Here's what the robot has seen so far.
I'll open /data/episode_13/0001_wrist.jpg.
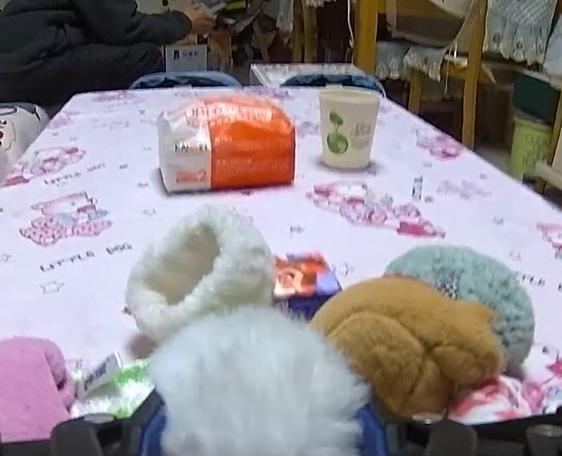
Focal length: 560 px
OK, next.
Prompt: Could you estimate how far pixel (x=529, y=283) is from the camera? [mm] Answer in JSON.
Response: {"result_mm": 317}

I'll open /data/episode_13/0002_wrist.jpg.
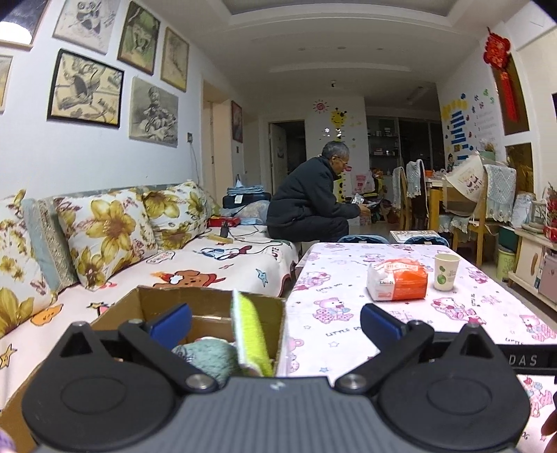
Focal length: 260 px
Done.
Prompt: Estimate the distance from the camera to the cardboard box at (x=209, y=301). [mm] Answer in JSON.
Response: {"result_mm": 270}

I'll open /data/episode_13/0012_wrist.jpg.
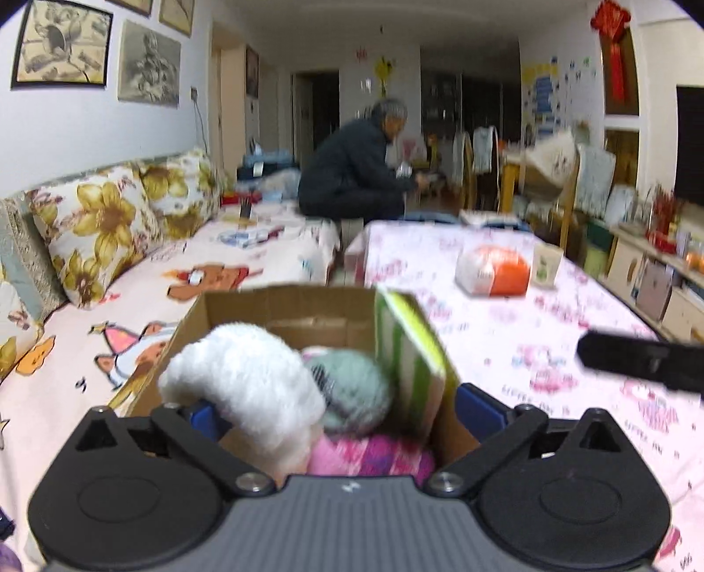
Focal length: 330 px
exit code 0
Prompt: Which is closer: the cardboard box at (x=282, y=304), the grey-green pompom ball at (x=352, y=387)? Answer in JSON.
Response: {"result": "grey-green pompom ball"}

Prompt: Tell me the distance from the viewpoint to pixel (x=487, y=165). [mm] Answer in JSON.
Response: {"result_mm": 1690}

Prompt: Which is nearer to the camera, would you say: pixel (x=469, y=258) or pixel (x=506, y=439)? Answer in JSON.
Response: {"result": "pixel (x=506, y=439)"}

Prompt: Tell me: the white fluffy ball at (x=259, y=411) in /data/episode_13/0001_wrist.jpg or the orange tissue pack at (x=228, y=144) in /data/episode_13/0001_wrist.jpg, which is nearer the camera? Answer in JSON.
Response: {"result": "white fluffy ball"}

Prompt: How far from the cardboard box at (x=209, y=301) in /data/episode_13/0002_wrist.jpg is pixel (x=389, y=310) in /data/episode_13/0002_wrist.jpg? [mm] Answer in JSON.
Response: {"result_mm": 295}

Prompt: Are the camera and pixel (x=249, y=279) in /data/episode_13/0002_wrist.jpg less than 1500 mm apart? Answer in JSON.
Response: {"result": true}

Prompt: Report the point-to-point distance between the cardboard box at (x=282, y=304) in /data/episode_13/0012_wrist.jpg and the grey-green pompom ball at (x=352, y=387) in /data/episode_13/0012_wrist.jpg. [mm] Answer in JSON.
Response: {"result_mm": 109}

